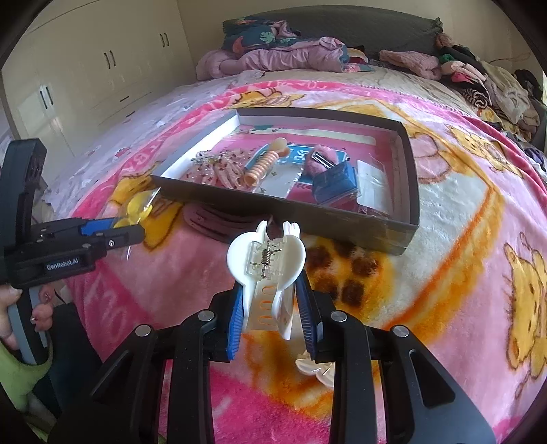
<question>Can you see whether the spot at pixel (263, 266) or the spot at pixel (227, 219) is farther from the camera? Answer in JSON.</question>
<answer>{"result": "spot at pixel (227, 219)"}</answer>
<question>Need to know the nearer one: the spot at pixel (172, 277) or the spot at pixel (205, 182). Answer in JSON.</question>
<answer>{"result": "spot at pixel (172, 277)"}</answer>
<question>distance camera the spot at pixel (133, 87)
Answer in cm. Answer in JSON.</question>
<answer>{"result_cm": 156.1}</answer>
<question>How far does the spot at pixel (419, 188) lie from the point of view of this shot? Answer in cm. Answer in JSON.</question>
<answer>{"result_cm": 21.0}</answer>
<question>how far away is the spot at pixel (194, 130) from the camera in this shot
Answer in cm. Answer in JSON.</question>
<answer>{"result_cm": 41.8}</answer>
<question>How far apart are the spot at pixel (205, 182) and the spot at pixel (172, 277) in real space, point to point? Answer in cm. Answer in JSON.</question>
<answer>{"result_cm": 11.1}</answer>
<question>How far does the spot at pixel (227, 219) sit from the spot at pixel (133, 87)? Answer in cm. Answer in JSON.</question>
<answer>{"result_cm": 250.2}</answer>
